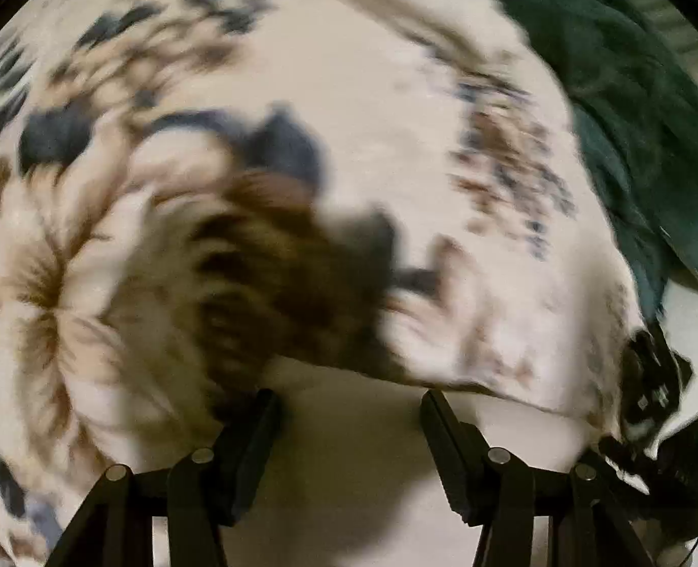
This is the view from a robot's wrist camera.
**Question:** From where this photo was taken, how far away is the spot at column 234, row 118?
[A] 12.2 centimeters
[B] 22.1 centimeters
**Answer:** [A] 12.2 centimeters

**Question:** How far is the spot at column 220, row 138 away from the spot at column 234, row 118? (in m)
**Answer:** 0.013 meters

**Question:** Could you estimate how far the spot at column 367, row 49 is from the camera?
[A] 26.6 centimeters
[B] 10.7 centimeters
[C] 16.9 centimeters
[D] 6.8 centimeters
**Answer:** [C] 16.9 centimeters

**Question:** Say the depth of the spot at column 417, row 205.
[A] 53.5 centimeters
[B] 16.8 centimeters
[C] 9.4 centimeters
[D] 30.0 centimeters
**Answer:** [B] 16.8 centimeters

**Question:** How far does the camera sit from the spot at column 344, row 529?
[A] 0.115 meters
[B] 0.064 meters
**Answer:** [A] 0.115 meters

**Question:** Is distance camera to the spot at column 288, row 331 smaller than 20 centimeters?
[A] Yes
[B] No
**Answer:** [A] Yes

